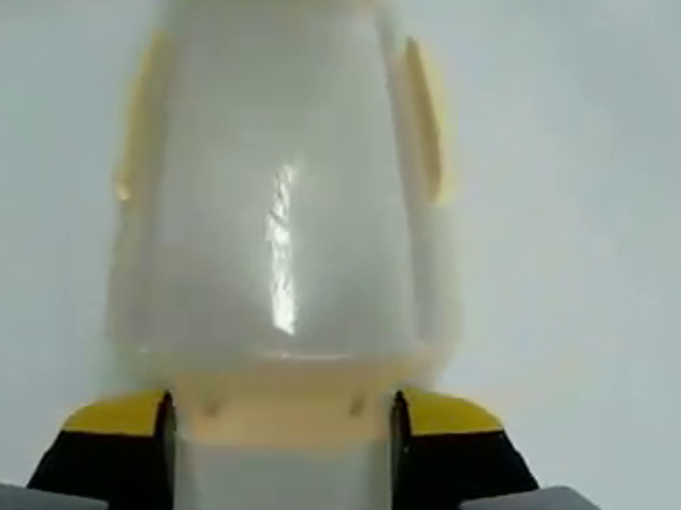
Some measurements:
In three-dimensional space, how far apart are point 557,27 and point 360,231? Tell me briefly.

Approximately 18.5 cm.

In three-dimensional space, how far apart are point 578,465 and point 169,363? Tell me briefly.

Approximately 15.1 cm.

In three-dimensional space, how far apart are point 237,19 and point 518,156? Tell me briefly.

Approximately 14.0 cm.

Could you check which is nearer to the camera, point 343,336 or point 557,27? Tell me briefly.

Point 343,336 is nearer.

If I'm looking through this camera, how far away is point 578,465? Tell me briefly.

Maybe 13.5 cm.

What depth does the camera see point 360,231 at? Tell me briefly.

15.2 cm or so.

